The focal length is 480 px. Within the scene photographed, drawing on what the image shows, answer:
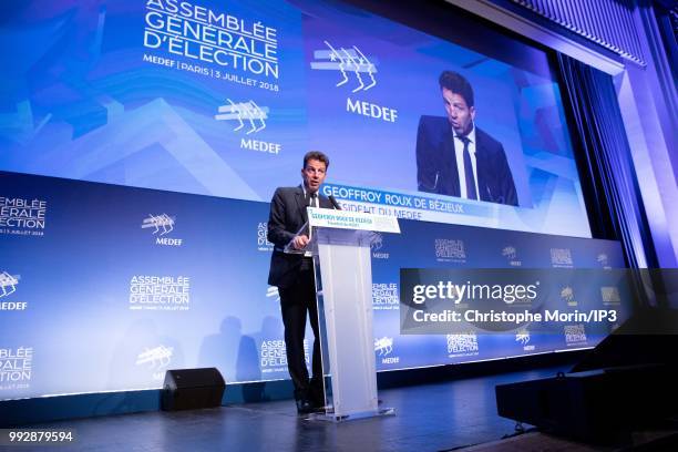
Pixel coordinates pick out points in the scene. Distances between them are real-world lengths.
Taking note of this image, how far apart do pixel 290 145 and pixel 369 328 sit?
6.81ft

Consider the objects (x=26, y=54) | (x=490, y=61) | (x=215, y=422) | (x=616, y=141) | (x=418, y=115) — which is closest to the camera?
(x=215, y=422)

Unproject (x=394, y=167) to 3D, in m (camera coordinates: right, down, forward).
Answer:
(0.53, -0.55, 4.51)

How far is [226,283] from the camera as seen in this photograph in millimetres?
3438

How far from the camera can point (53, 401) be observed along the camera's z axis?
269 centimetres

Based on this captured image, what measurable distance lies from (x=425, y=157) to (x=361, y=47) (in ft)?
4.12

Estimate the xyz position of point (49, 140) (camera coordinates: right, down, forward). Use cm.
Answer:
(-184, -54, 303)

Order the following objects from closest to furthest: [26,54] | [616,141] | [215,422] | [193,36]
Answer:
[215,422]
[26,54]
[193,36]
[616,141]

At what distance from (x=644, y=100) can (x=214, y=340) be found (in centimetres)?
659

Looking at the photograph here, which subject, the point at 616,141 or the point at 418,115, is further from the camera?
the point at 616,141

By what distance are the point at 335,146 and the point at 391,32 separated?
1.64m

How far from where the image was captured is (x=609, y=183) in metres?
6.68

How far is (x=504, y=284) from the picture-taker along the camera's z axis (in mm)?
4934

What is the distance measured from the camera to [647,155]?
6.63 m

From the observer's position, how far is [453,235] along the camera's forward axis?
4645 mm

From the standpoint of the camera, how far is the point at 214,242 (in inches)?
136

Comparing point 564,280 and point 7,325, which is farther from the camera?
point 564,280

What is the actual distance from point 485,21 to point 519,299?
3605mm

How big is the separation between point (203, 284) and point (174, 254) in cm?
28

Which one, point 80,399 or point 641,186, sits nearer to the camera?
point 80,399

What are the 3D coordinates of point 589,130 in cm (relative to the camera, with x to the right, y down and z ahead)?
(354, -135, 676)

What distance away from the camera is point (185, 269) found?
3.29 metres

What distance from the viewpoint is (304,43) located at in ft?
14.1
